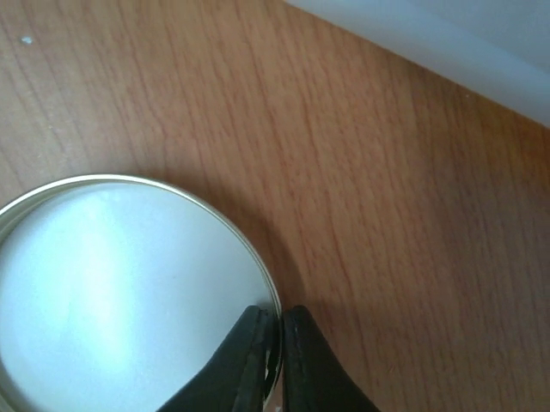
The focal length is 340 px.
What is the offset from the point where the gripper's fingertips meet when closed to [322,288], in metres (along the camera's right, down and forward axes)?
(0.013, -0.010, 0.002)

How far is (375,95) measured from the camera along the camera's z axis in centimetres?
9.1

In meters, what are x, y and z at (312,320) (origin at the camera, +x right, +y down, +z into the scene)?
(0.009, 0.028, 0.081)

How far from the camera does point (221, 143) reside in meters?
0.091

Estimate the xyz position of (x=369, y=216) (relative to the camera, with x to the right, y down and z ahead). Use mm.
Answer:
(27, 3, 96)

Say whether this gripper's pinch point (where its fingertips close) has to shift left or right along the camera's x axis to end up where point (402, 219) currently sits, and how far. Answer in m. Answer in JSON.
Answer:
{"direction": "right", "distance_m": 0.035}

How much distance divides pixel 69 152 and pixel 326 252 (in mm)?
76

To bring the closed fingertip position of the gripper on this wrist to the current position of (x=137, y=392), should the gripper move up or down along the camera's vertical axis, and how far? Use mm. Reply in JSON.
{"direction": "down", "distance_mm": 21}

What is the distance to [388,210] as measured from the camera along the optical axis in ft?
0.314

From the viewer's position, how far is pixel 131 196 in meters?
0.090

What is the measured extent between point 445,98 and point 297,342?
0.247 ft

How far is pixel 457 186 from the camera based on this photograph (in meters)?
0.096

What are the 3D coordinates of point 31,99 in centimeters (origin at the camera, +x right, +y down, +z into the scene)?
(-6.4, -2.8, 8.8)

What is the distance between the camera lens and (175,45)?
0.288 ft

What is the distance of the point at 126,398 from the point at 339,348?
2.55 inches

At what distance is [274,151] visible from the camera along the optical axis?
92 mm

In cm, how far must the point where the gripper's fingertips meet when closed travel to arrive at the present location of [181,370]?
3.2

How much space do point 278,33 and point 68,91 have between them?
0.058m

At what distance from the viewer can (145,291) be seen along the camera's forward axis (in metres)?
0.094

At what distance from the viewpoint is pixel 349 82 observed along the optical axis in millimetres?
91

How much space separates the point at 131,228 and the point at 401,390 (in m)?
0.094

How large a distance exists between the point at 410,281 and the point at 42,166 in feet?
0.355
